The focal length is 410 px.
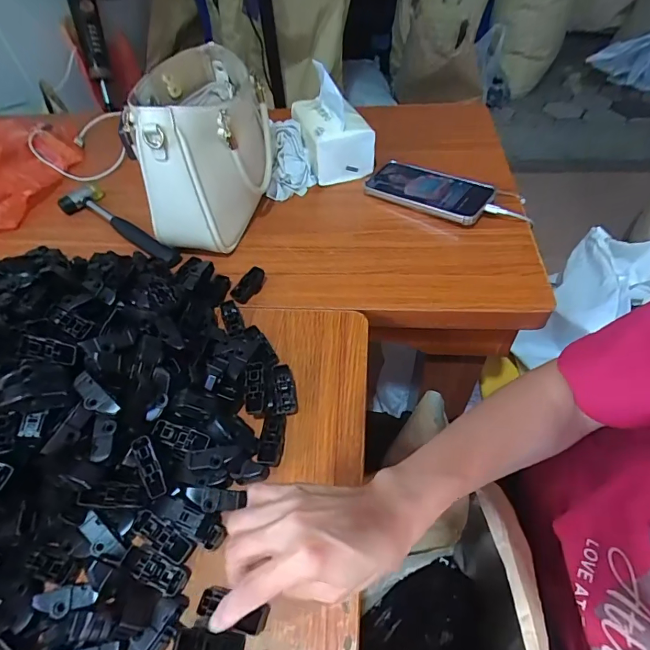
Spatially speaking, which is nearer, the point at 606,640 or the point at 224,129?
the point at 606,640

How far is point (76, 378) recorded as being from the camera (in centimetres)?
32.8

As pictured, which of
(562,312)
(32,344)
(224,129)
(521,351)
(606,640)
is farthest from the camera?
(521,351)

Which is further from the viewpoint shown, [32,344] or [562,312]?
[562,312]

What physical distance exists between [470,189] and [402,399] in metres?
0.456

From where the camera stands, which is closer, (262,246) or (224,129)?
(224,129)

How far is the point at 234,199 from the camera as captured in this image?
48.5cm

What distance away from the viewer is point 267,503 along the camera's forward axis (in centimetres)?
28.5

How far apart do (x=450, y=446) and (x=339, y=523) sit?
0.114 metres

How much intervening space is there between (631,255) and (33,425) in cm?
85.9

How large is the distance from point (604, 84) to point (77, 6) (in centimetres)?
200.2

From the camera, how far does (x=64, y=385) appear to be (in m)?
0.319

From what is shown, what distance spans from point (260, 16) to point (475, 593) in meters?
1.380

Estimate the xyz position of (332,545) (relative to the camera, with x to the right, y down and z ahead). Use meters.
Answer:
(0.005, 0.134, 0.250)

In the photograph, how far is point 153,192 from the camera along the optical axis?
0.462 metres

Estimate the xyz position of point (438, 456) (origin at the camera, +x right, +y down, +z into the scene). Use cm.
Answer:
(8.8, 10.1, 31.9)

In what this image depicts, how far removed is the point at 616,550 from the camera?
30.9 cm

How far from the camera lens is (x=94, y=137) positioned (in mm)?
731

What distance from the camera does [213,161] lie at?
45.0cm

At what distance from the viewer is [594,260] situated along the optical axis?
2.024ft

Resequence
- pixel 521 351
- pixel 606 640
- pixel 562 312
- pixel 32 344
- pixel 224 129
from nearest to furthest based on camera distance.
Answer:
pixel 606 640, pixel 32 344, pixel 224 129, pixel 562 312, pixel 521 351

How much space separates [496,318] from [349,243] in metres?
0.198

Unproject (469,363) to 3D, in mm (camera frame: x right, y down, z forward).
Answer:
(205, 54, 585)
